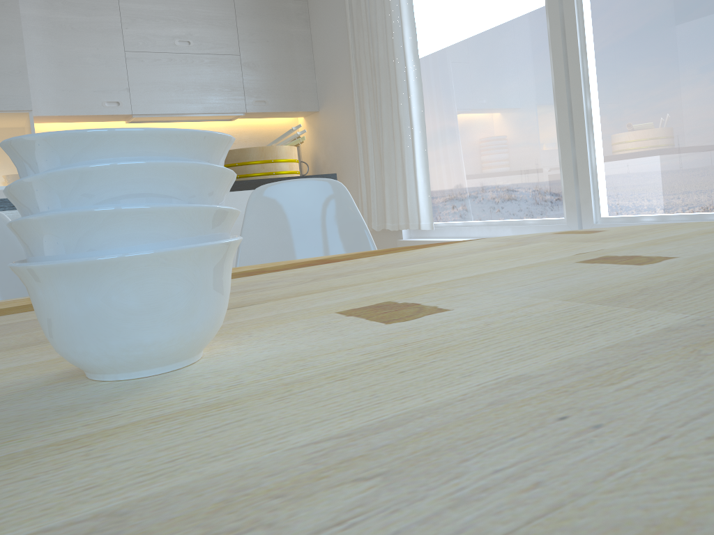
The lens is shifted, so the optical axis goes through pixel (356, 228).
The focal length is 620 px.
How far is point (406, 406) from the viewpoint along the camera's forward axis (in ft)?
0.96

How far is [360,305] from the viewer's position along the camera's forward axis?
0.59m

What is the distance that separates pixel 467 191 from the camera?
11.7ft

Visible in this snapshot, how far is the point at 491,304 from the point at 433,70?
3.37 meters

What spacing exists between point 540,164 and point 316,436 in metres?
3.00

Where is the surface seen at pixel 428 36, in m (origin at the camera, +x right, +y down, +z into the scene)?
(0.43, -1.16, 3.72)

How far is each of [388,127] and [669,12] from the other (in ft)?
5.80

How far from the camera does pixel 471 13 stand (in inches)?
133

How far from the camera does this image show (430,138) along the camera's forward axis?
3.81 metres

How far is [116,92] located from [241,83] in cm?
87

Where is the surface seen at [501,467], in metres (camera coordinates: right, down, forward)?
(0.05, 0.08, 0.22)

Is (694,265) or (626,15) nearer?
(694,265)

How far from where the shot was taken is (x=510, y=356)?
359mm

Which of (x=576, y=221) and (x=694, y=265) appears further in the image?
(x=576, y=221)

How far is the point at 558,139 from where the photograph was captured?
2.96 m

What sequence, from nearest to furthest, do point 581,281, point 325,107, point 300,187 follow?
1. point 581,281
2. point 300,187
3. point 325,107

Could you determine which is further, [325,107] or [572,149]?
[325,107]

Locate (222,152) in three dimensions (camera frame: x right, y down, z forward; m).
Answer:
(-0.09, -0.05, 0.42)

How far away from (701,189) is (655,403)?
2.48 m

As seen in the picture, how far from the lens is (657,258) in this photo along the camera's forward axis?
0.69m

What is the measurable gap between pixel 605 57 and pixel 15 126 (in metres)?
3.58

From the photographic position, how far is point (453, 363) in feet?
1.17

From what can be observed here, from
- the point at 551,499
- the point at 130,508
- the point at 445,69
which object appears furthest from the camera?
the point at 445,69
